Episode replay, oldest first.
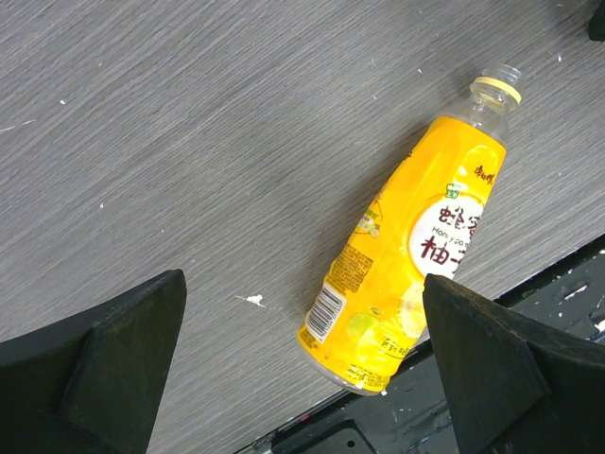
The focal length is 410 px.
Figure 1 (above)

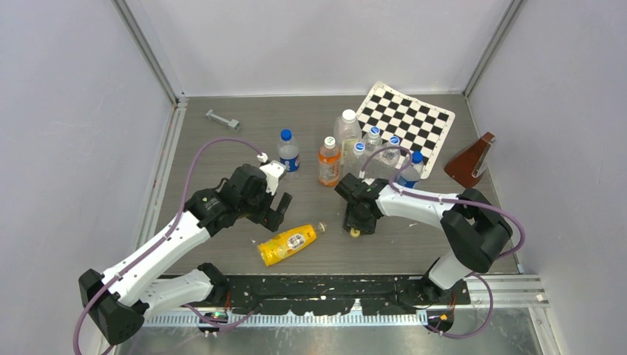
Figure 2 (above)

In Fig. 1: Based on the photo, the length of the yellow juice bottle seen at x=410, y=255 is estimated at 21.4 cm.
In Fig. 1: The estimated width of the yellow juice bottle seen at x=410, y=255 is 6.2 cm.
